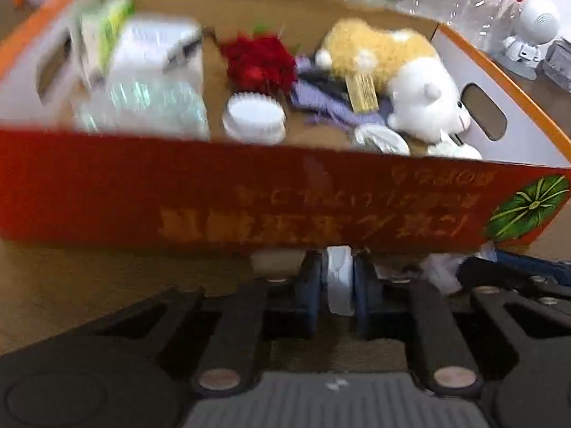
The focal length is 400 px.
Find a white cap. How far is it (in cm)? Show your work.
Pixel: (255, 118)
Opposite edges: (223, 115), (284, 121)
Span in the image = √((284 − 223)² + (121 − 115)²) = 61 px
Physical span ≈ 3.9 cm
Depth = focal length × physical span / span in the image = 400 × 3.9 / 61 = 25.6 cm
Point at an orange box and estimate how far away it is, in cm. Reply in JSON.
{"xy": [54, 183], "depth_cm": 12.5}
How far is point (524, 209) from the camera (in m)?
0.219
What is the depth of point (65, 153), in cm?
11.8
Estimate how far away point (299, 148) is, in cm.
14.5
